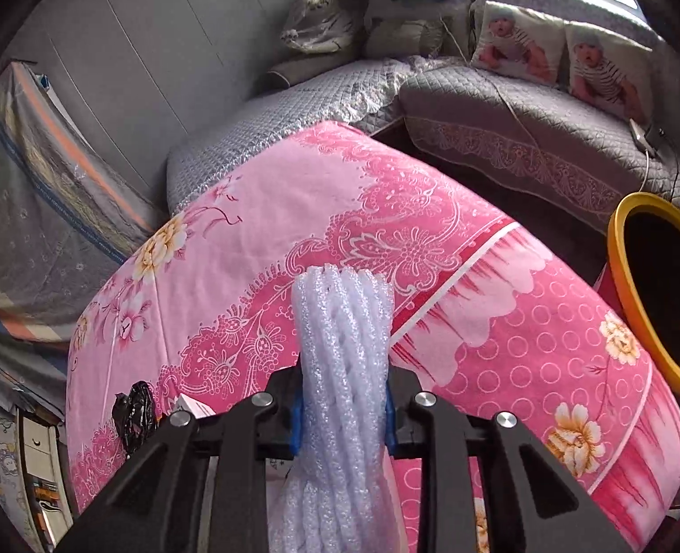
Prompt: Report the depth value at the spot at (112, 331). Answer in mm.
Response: Roughly 301 mm from the viewpoint.

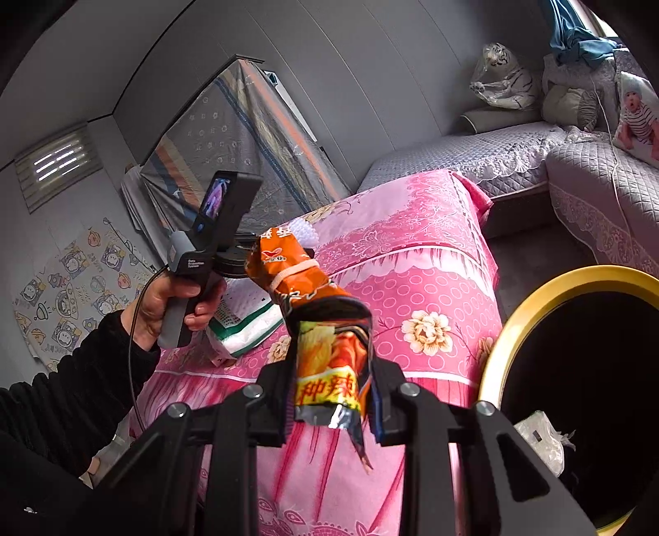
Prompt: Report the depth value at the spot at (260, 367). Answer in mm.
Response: Roughly 289 mm from the viewpoint.

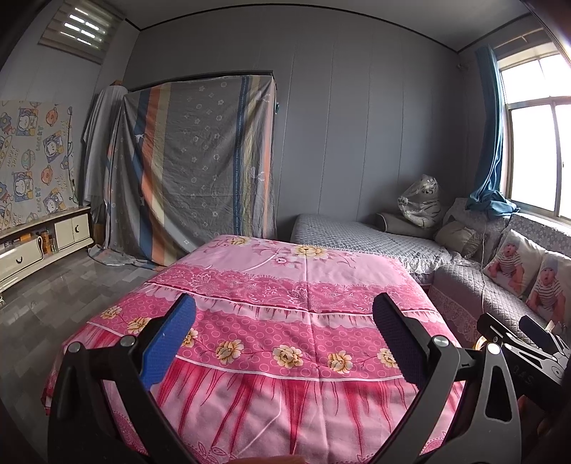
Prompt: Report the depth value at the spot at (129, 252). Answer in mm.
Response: Roughly 1725 mm from the viewpoint.

